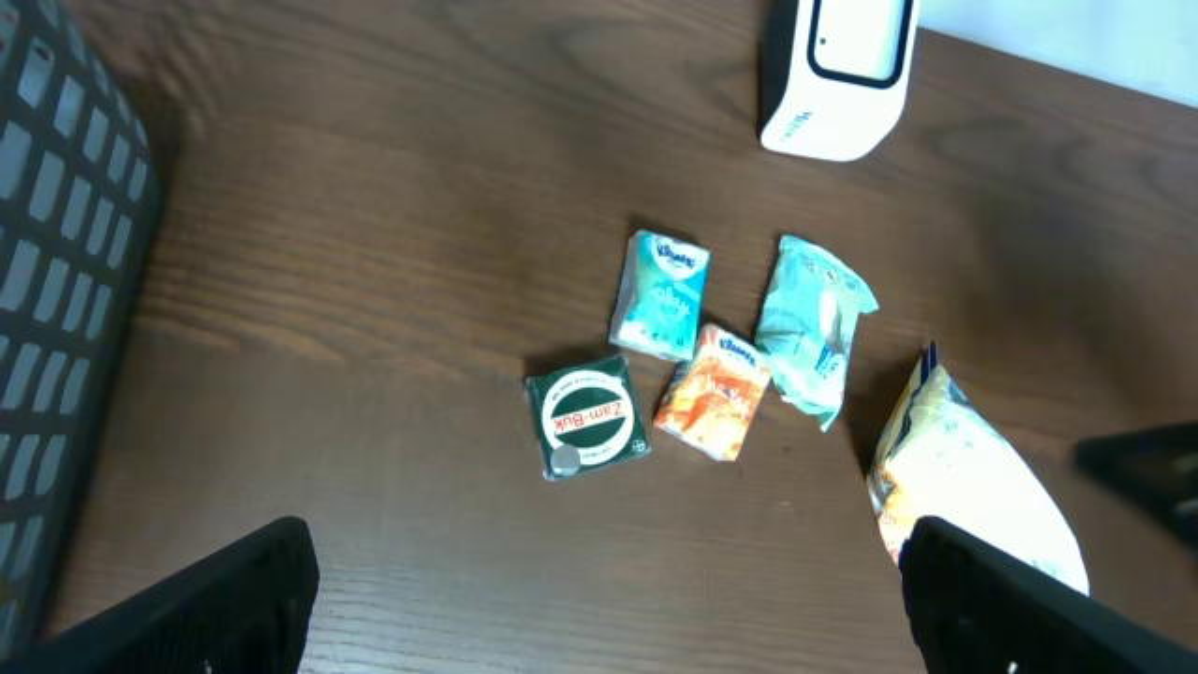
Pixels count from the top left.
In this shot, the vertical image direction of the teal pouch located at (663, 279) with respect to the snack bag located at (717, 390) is up.
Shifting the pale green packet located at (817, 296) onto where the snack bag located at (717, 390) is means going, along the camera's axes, 7.1 centimetres to the left, 6.0 centimetres down and 2.7 centimetres back.
